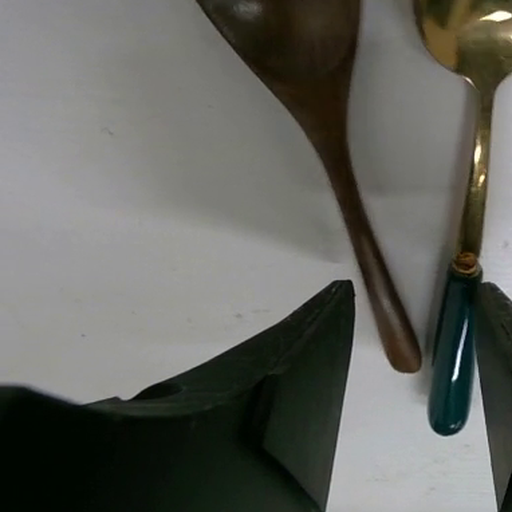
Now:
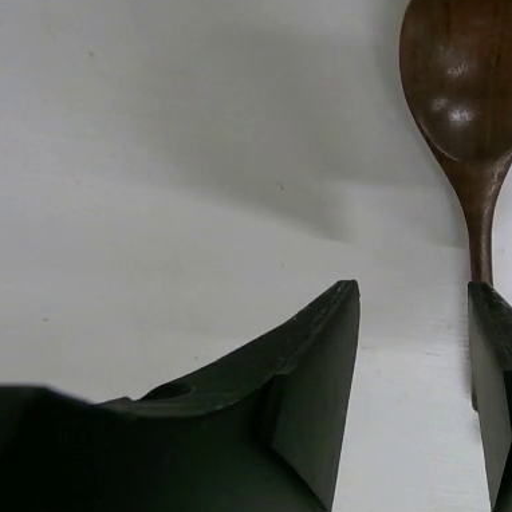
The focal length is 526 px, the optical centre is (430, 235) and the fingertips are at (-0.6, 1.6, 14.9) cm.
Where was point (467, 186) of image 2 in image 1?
[308, 113]
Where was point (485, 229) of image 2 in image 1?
[344, 164]
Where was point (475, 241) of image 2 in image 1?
[338, 180]
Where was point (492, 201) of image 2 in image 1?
[342, 128]
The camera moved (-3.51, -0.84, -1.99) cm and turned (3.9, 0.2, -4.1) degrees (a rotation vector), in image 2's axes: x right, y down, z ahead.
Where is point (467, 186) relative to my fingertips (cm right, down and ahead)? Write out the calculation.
In image 1: (308, 113)
Lens distortion: small
With the camera's turn undone = (308, 113) rotated by (-3.9, -0.2, 4.1) degrees = (315, 142)
Shift in x = 315 − 467 = -152 px
Pixels from centre = 315 − 430 = -115 px
Depth = (focal length × move right − pixels from centre × move ahead) ÷ shift = (526 × (-3.51) − (-115) × (-1.99)) ÷ (-152) = (-1846.26 − 228.85) ÷ (-152) = -2075.11 ÷ (-152) = 13.7 cm
Right of the camera = (x − centre x) × depth ÷ focal length = (467 − 430) × 13.7 ÷ 526 = 1.0 cm
Down from the camera = (y − centre y) × depth ÷ focal length = (186 − 235) × 13.7 ÷ 526 = -1.3 cm
Offset = (right, down, depth) − fingertips = (1.0, -1.3, 13.7) − (-0.6, 1.6, 14.9) = (1.6, -2.9, -1.2) cm
Would closing now pinch that exact spot? no
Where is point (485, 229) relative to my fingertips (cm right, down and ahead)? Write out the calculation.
In image 1: (344, 164)
Lens distortion: small
With the camera's turn undone = (344, 164) rotated by (-3.9, -0.2, 4.1) degrees = (347, 194)
Shift in x = 347 − 485 = -138 px
Pixels from centre = 347 − 430 = -83 px
Depth = (focal length × move right − pixels from centre × move ahead) ÷ shift = (526 × (-3.51) − (-83) × (-1.99)) ÷ (-138) = (-1846.26 − 165.17) ÷ (-138) = -2011.43 ÷ (-138) = 14.6 cm
Right of the camera = (x − centre x) × depth ÷ focal length = (485 − 430) × 14.6 ÷ 526 = 1.5 cm
Down from the camera = (y − centre y) × depth ÷ focal length = (229 − 235) × 14.6 ÷ 526 = -0.2 cm
Offset = (right, down, depth) − fingertips = (1.5, -0.2, 14.6) − (-0.6, 1.6, 14.9) = (2.1, -1.8, -0.3) cm
Would closing now pinch that exact spot? maybe
